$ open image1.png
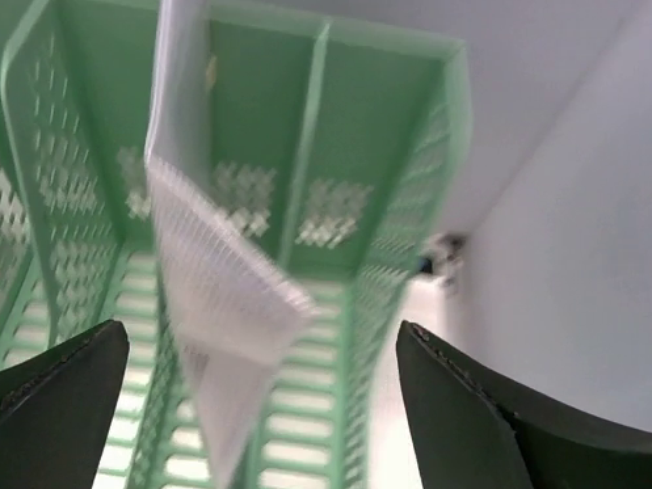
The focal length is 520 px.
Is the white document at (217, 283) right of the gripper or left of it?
left

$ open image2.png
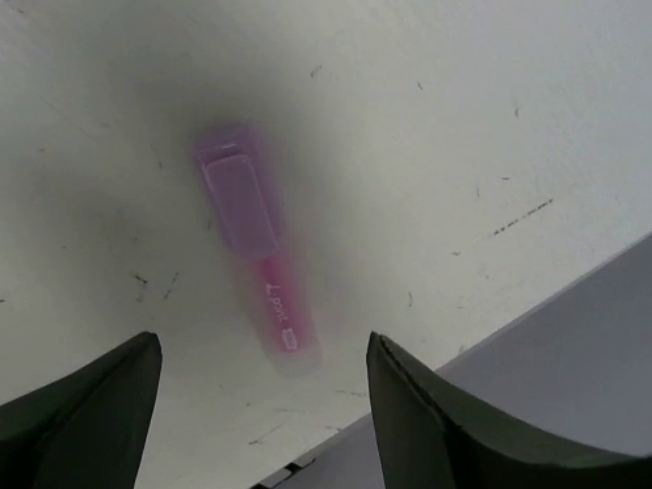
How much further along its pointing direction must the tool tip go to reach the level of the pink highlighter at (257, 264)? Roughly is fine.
46 mm

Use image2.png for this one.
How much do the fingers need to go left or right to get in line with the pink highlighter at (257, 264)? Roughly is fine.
left 3 mm

